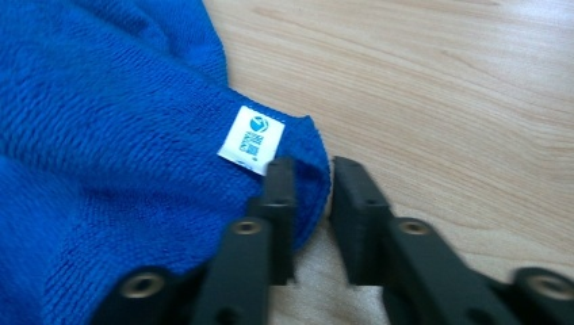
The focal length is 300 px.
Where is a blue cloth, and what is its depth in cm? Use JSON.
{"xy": [125, 195], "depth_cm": 9.9}
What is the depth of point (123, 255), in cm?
8.9
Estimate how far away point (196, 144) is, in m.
0.105
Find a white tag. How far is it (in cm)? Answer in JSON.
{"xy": [248, 149], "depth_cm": 10.7}
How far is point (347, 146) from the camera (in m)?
0.134
